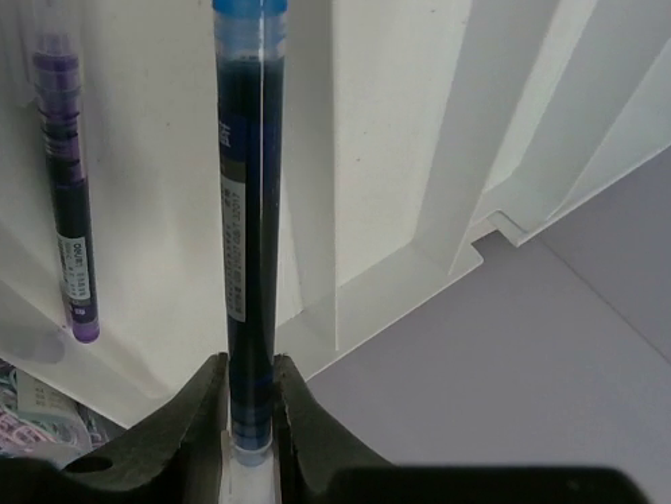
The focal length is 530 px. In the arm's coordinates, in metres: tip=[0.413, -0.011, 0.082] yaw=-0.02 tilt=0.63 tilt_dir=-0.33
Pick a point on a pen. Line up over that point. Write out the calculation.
Pen: at (58, 81)
Going straight down, the gripper lands at: (149, 221)
Offset right in the image ~ -0.011 m
Offset up in the image ~ 0.065 m
Image right, in the arm's axes = (cos(yaw), sin(yaw)) = (cos(-0.02), sin(-0.02)) = (1.000, -0.020)
Image up, in the arm's axes = (-sin(yaw), cos(yaw)) = (0.020, 1.000)
Move = offset right * image right + offset up * image up = -0.011 * (1.000, -0.020) + 0.065 * (0.020, 1.000) = (-0.010, 0.065) m
New position = tip + move = (0.413, -0.011) + (-0.010, 0.065) = (0.403, 0.054) m
Length of the move = sqrt((-0.010)**2 + 0.065**2) = 0.066 m
Lined up already (within 0.02 m)? 0.066 >= 0.02, so no
